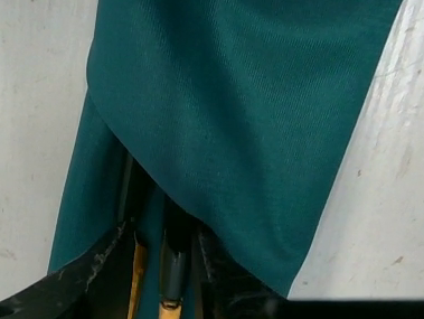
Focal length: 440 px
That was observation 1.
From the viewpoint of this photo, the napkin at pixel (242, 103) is fourteen centimetres away.
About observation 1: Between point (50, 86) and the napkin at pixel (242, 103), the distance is seven centimetres.
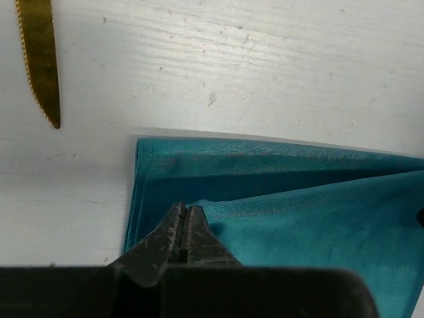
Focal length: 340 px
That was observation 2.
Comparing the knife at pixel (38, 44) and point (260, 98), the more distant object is point (260, 98).
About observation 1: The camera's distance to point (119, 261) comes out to ten centimetres.
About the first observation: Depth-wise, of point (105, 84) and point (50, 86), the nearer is point (105, 84).
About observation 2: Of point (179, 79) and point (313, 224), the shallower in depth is point (179, 79).
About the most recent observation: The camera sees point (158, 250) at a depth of nine centimetres.
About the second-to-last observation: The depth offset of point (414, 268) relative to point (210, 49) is four centimetres.
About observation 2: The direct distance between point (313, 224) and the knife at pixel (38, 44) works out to twenty centimetres.
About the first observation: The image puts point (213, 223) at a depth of fourteen centimetres.
